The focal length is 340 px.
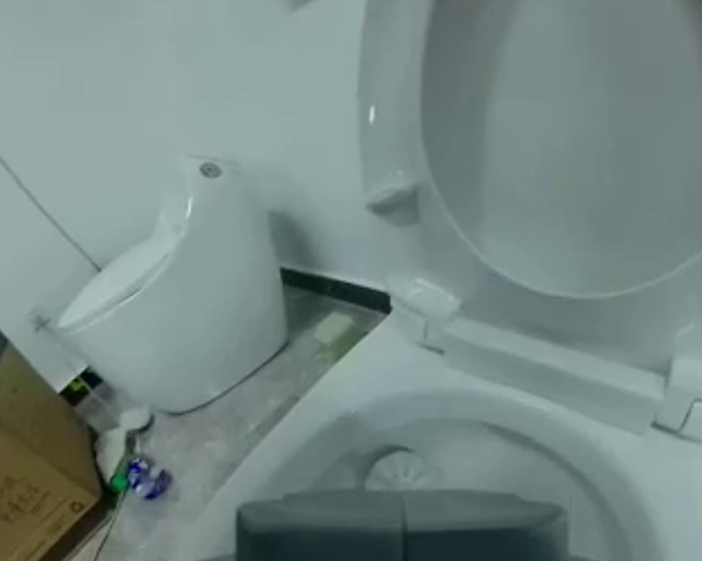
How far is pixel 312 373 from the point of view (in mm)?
937

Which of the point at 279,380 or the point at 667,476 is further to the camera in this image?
the point at 279,380

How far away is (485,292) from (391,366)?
11.5 centimetres

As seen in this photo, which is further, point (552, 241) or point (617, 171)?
point (552, 241)

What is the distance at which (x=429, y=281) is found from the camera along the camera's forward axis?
11.95 inches

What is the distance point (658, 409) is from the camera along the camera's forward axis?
15.3cm

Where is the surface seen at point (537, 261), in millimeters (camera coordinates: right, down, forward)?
(137, -20, 234)

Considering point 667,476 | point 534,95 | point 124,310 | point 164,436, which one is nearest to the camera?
point 667,476

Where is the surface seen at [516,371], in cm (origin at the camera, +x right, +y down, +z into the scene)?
(12.7, 6.5, 23.2)

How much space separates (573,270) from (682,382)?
0.111 meters

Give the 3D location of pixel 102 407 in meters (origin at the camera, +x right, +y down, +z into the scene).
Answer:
(-0.981, 0.423, 1.131)

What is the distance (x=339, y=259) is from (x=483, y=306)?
87.1 cm

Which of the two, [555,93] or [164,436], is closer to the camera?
[555,93]

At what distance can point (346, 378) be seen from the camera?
31.7 centimetres

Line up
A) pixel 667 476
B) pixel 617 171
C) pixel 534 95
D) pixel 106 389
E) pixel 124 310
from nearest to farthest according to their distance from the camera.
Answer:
pixel 667 476 → pixel 617 171 → pixel 534 95 → pixel 124 310 → pixel 106 389

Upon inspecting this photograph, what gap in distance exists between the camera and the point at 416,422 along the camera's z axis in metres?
0.286

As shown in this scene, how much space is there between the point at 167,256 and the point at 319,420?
69.1 centimetres

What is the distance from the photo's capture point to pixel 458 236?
0.802 ft

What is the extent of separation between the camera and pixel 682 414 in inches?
5.56

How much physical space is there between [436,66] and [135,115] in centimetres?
155.1

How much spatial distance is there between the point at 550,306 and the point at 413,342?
151mm

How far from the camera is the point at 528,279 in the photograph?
0.221m

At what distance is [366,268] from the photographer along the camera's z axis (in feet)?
3.447
